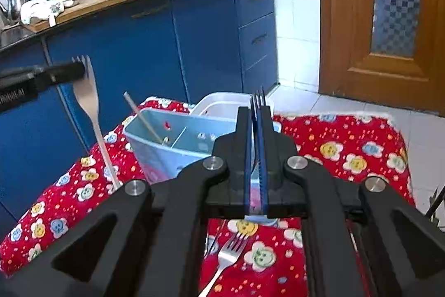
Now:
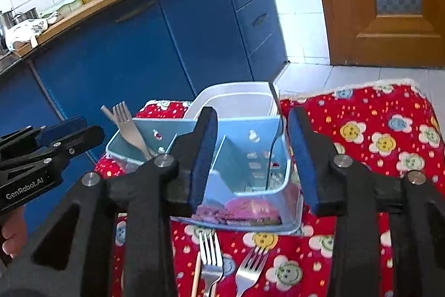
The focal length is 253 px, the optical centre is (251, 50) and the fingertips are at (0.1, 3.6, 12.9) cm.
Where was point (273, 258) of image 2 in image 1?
[252, 243]
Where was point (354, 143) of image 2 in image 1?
[331, 160]
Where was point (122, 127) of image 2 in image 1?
[140, 114]
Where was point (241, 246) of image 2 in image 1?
[225, 231]
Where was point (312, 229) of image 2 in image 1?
[287, 223]
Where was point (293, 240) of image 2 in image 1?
[271, 230]
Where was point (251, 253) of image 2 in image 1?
[233, 237]
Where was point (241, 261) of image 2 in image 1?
[224, 243]
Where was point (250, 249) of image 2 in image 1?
[233, 233]
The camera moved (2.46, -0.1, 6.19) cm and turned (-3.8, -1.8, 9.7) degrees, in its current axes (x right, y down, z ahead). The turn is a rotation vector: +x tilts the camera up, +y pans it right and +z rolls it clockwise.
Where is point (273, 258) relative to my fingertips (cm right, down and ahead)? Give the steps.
In image 1: (252, 243)
Lens distortion: too large to triangulate
Depth ≈ 19.9 cm
Right of the camera ≈ 2.4 cm
Down from the camera ≈ 21.9 cm
Offset = (right, down, depth) - fingertips = (2.4, 21.9, 19.9) - (0.1, 3.6, 12.9) = (2.3, 18.3, 7.0) cm
Is that point where the fingertips would close? no
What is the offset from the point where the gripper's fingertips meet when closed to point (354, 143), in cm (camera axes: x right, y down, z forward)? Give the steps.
In image 1: (331, 160)
Lens distortion: too large to triangulate
Depth ≈ 32.2 cm
Right of the camera ≈ 14.7 cm
Down from the camera ≈ 13.3 cm
Offset = (right, down, depth) - fingertips = (14.7, 13.3, 32.2) - (0.1, 3.6, 12.9) = (14.6, 9.7, 19.3) cm
Is that point where the fingertips would close? no
